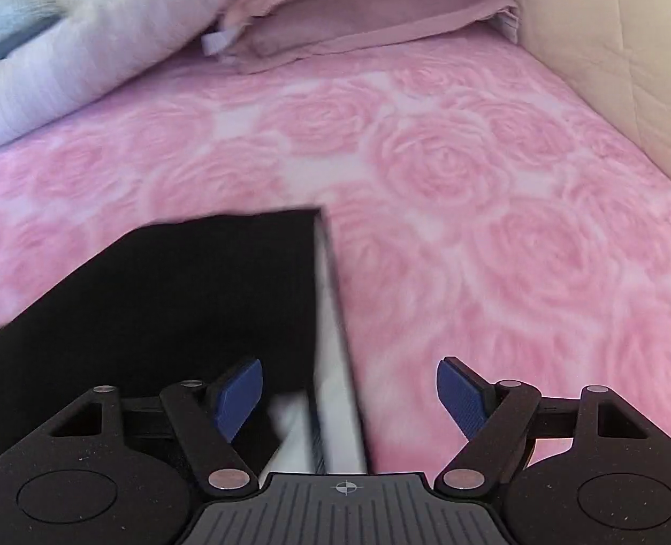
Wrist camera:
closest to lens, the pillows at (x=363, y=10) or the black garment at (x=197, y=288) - The black garment.
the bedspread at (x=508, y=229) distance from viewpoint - 34 centimetres.
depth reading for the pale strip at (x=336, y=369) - 26 centimetres.
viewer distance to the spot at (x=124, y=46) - 39 centimetres.
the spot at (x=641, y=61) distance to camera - 31 centimetres.
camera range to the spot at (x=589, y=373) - 26 centimetres.
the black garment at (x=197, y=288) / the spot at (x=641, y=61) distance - 53 centimetres.
